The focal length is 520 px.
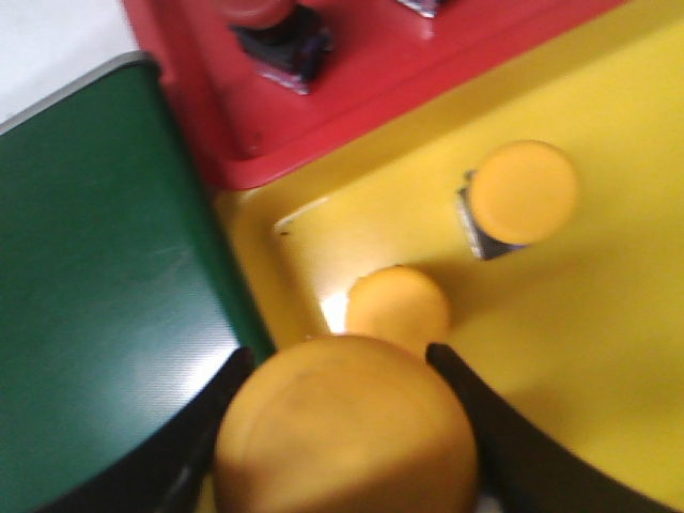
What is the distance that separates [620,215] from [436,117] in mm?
100

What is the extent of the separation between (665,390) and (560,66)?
160 millimetres

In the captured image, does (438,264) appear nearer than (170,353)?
No

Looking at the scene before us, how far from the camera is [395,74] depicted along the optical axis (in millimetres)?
275

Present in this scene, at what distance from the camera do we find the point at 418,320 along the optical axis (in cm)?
18.9

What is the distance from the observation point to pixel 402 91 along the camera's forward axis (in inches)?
9.62

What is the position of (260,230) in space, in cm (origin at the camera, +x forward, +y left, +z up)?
(26.5, 3.9, 0.7)

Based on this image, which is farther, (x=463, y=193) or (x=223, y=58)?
(x=223, y=58)

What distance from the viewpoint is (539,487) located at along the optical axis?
0.07m

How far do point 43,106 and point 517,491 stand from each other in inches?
9.40

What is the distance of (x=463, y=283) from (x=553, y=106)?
9.9cm

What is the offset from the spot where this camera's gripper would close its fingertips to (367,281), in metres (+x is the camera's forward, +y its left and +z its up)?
(0.078, -0.008, 0.018)

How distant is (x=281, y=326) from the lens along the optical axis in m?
0.24

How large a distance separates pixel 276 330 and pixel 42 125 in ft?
0.44

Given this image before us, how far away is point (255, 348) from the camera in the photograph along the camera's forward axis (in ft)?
0.68

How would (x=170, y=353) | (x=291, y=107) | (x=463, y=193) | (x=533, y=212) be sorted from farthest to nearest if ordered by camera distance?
1. (x=291, y=107)
2. (x=463, y=193)
3. (x=170, y=353)
4. (x=533, y=212)

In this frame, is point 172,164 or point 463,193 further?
point 463,193

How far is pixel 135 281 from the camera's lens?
216mm

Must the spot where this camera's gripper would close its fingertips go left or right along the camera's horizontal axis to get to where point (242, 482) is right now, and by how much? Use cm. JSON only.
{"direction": "left", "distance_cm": 1.7}

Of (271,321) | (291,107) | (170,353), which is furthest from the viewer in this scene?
(291,107)

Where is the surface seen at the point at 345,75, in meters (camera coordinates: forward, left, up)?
(0.279, -0.004, 0.089)

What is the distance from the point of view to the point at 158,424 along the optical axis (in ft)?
0.68

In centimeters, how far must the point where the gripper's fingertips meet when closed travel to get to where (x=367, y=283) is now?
7.9

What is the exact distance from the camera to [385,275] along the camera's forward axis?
19.3 centimetres

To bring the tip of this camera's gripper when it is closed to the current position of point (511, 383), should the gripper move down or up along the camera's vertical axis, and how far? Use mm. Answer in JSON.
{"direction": "down", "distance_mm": 35}

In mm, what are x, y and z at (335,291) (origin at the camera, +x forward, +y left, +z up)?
(269, 2, -24)

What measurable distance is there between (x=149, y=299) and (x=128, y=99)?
0.09m
